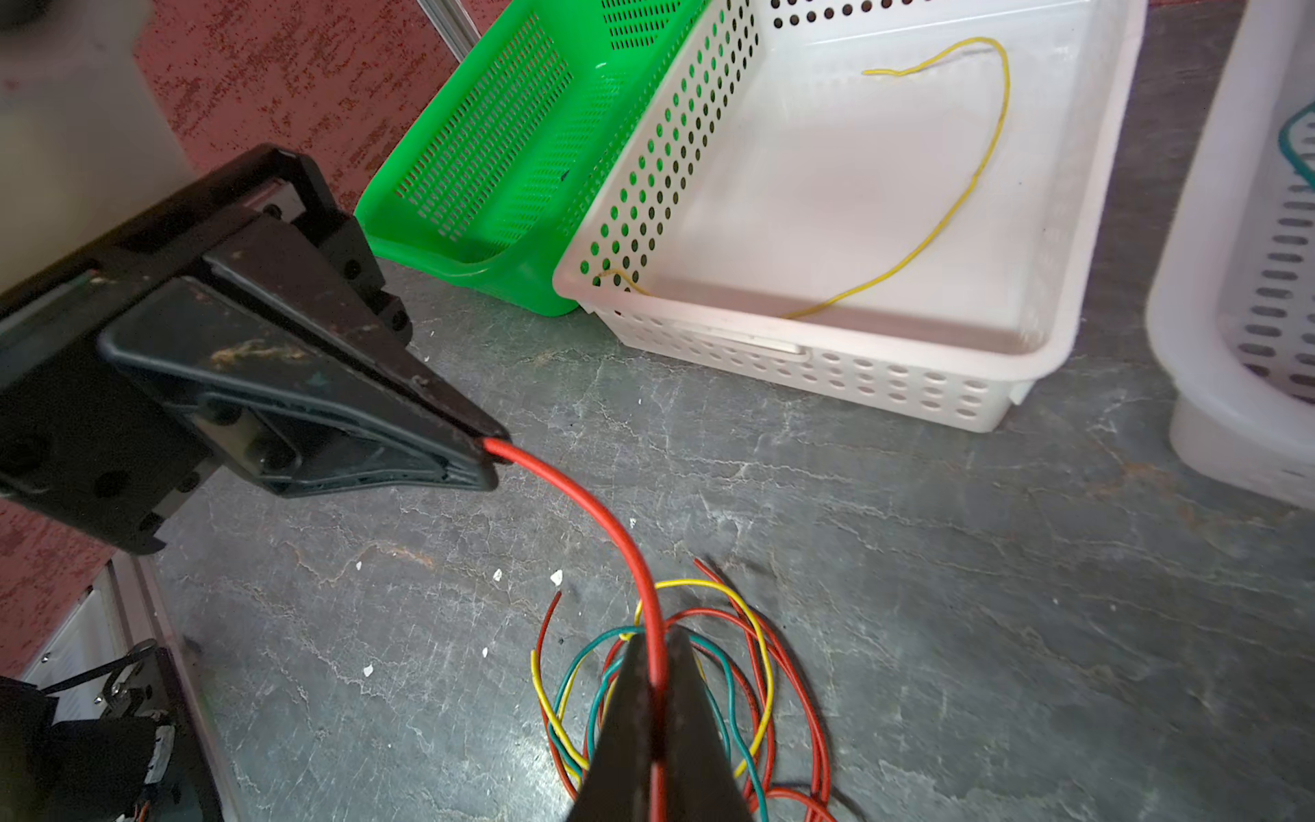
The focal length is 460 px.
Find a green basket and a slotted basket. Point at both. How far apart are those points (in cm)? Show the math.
Green basket: pixel (477, 198), depth: about 50.2 cm
Slotted basket: pixel (792, 166), depth: about 35.6 cm
Offset across the image: about 30.0 cm
Depth offset = 50.2 - 35.6 = 14.6 cm
Straight-line distance = sqrt(offset across the image^2 + depth offset^2) = sqrt(30.0^2 + 14.6^2) = 33.4 cm
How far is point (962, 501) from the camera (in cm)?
22.4
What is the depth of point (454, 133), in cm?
47.0
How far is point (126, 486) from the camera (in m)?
0.12
